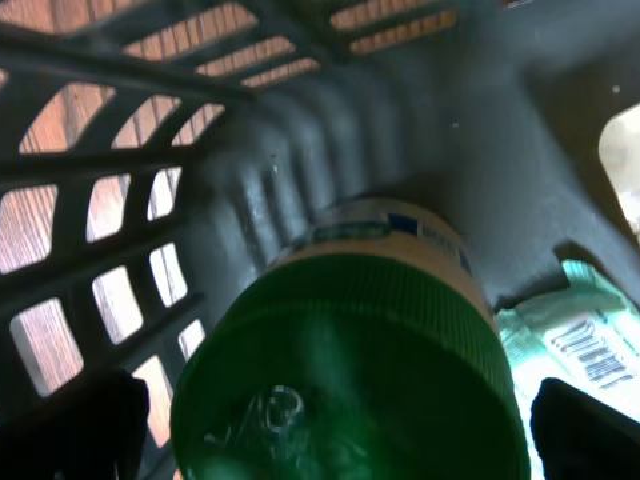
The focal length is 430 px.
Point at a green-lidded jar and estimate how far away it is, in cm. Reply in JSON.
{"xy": [346, 384], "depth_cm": 7.2}
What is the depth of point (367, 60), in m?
0.123
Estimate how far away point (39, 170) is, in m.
0.090
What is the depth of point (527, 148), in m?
0.131
